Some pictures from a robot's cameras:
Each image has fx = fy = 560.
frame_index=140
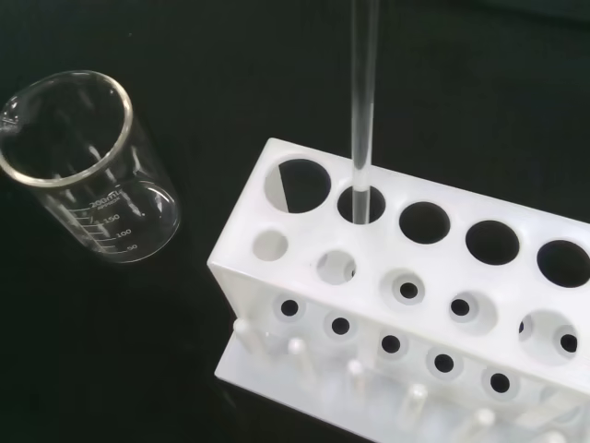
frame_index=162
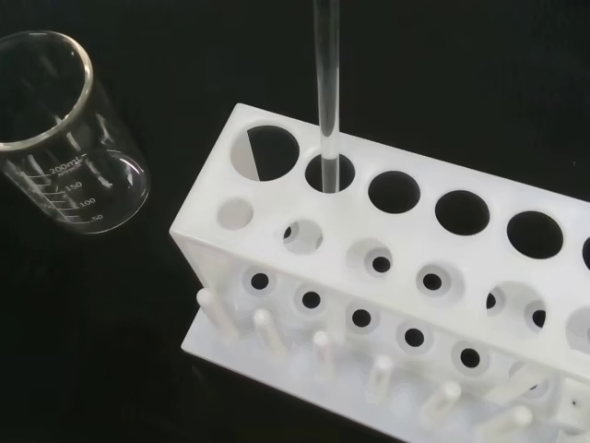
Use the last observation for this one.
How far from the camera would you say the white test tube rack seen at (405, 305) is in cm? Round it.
21
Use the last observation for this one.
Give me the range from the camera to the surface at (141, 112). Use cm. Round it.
37
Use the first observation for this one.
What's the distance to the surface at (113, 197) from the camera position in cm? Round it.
28
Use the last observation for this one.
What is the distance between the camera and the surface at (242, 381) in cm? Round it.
29
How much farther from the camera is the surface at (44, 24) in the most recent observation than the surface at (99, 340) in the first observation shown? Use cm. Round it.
9
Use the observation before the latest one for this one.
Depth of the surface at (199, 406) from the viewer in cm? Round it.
30
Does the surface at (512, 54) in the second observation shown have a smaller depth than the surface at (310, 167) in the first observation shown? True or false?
false
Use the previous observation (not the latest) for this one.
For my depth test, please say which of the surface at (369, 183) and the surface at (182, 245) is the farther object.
surface at (182, 245)
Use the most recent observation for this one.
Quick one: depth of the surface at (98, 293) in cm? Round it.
32
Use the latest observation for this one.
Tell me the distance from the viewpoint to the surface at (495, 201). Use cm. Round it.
23
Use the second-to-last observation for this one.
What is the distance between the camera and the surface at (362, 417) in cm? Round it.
28
